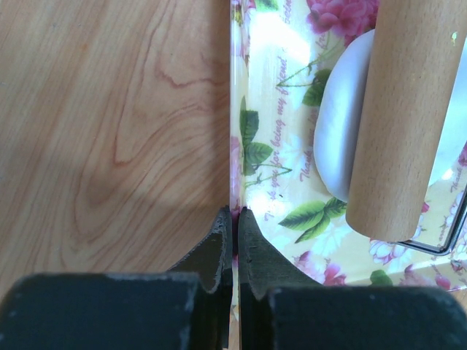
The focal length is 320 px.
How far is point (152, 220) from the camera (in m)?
0.14
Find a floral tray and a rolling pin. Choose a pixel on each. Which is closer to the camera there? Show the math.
Floral tray: at (292, 34), depth ≈ 13.3 cm
Rolling pin: at (421, 27), depth ≈ 10.6 cm
Compare the depths: 10.6 < 13.3
Closer: rolling pin
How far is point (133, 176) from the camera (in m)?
0.14
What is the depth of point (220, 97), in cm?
13.6
